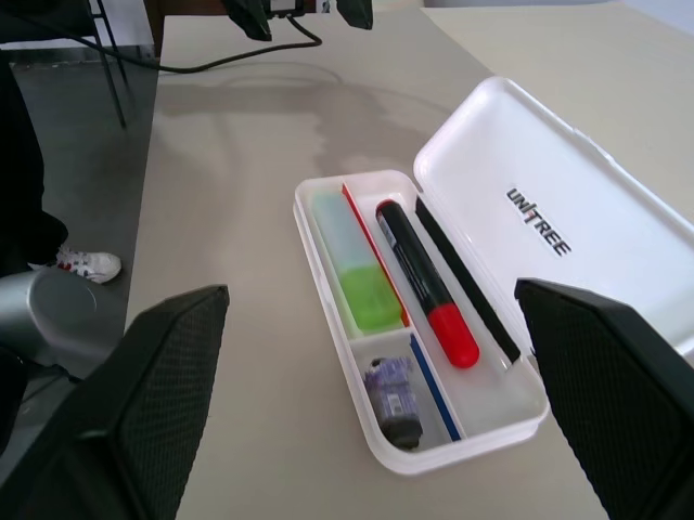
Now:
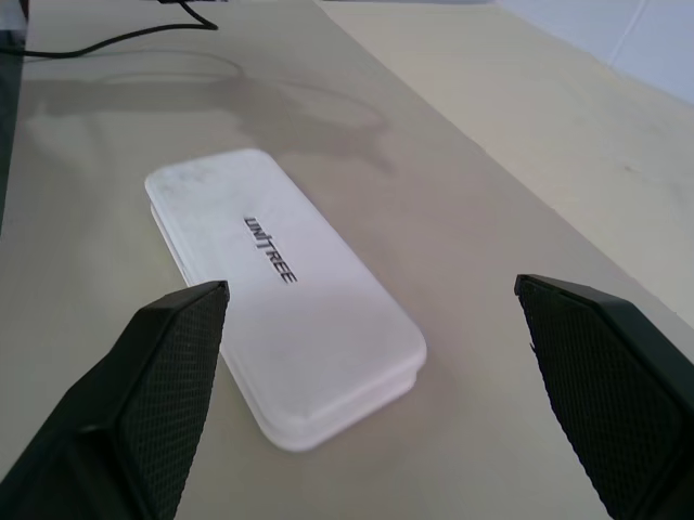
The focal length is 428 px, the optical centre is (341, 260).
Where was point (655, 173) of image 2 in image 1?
out of view
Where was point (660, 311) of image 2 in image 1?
out of view
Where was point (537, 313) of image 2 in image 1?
on the gripper
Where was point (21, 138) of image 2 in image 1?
[152, 145]
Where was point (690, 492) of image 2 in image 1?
on the gripper
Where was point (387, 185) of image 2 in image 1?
hidden
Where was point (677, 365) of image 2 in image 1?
on the gripper
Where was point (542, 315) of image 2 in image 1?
on the gripper
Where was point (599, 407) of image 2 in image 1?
on the gripper
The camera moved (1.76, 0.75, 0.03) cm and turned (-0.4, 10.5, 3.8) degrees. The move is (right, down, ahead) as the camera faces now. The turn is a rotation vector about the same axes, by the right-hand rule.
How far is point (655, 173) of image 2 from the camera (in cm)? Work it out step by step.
Match in image 1: out of view, so can't triangulate
Depth by eye ≈ 43.0 cm
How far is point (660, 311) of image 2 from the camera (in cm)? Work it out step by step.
Match in image 1: out of view, so can't triangulate
Depth by eye ≈ 28.1 cm
